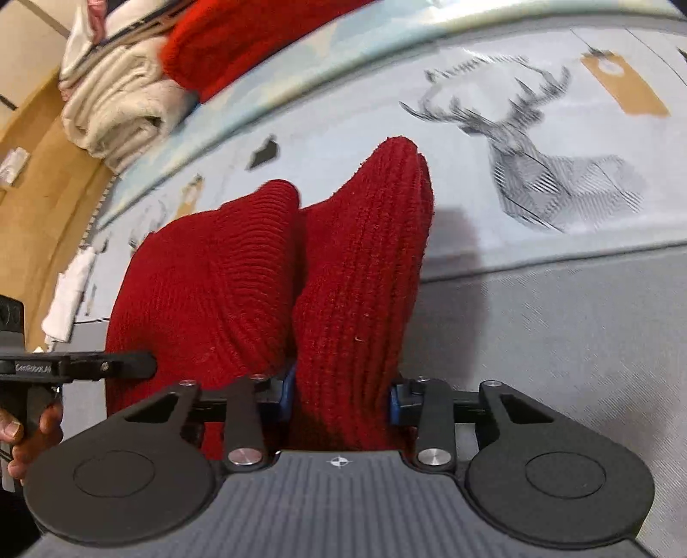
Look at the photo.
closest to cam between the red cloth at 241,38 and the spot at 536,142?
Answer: the spot at 536,142
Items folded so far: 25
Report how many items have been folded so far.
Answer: So far, 25 items have been folded.
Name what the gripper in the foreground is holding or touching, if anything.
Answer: a red ribbed knit cloth
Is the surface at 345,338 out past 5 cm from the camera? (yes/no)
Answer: yes
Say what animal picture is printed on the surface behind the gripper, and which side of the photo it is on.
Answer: a deer with antlers, on the right
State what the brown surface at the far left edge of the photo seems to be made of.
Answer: wood
